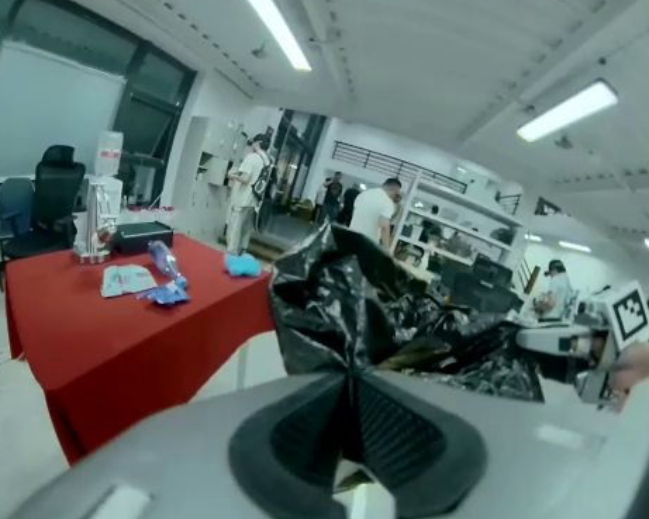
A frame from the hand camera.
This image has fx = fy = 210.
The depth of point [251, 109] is 354.8 cm.
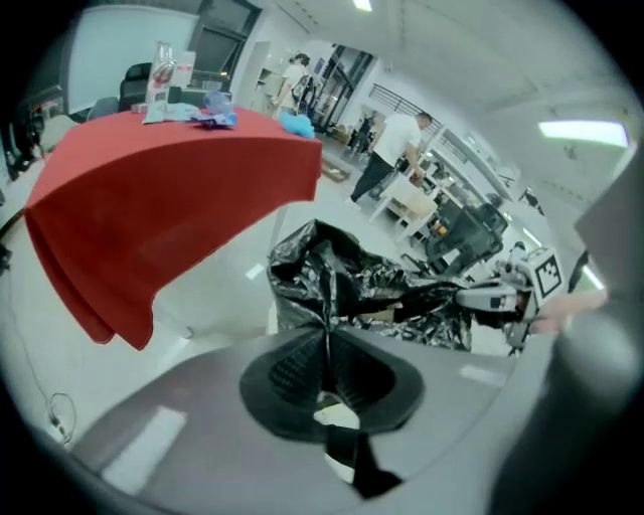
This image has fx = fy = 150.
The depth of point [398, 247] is 203.4 cm.
